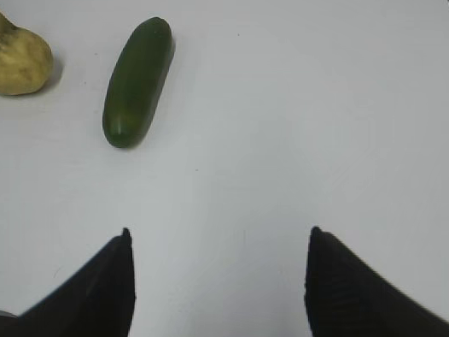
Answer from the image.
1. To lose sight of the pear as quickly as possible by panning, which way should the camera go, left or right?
right
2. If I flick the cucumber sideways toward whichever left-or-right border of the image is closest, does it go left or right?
left
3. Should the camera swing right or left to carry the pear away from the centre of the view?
right
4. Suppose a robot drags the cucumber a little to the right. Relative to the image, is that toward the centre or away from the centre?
toward the centre
